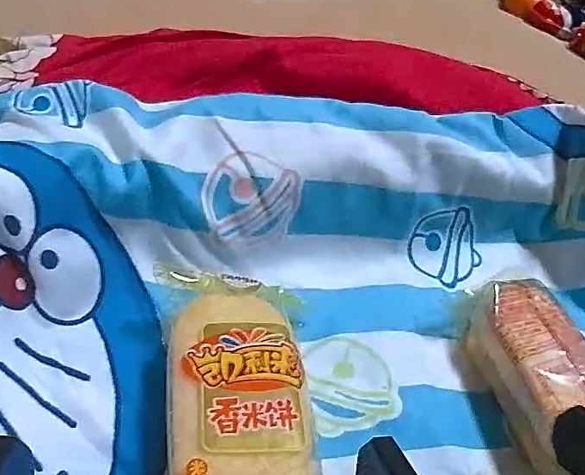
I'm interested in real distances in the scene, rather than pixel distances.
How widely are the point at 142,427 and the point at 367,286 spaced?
9.8cm

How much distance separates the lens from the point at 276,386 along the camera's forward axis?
0.141 meters

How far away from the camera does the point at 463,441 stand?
16.5 cm

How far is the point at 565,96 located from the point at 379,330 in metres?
0.362

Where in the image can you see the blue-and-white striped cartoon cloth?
(380, 197)

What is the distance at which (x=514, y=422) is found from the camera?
165 mm

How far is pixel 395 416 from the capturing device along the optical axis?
16.6cm

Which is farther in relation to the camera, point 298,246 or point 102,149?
point 298,246

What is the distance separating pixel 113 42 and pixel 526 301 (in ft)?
0.859

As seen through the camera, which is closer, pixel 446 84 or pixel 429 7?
pixel 446 84

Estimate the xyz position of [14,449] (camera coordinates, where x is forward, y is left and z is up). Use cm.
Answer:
(9.1, 5.6, -4.3)

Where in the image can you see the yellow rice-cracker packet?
[238, 429]

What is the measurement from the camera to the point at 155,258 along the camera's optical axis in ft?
0.605

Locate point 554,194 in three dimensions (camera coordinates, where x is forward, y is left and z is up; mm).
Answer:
(218, -118, 22)

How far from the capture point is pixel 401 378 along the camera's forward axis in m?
0.176

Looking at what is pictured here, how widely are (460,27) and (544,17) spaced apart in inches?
7.22

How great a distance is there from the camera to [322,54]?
0.925 ft

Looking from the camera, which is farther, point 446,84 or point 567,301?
point 446,84

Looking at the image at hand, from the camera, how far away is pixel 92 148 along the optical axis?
17.3cm
